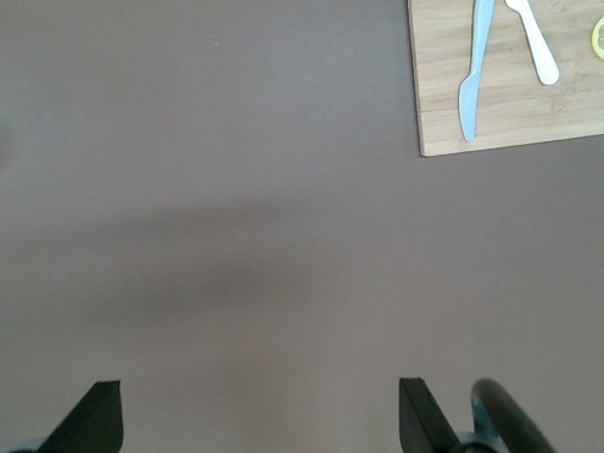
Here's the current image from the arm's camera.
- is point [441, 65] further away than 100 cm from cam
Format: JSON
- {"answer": false}
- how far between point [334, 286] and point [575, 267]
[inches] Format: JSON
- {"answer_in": 12.6}
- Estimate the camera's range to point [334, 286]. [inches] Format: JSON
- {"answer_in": 24.9}
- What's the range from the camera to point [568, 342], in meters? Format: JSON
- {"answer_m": 0.650}
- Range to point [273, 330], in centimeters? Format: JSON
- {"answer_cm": 64.4}
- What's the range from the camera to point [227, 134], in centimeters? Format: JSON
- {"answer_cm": 59.0}
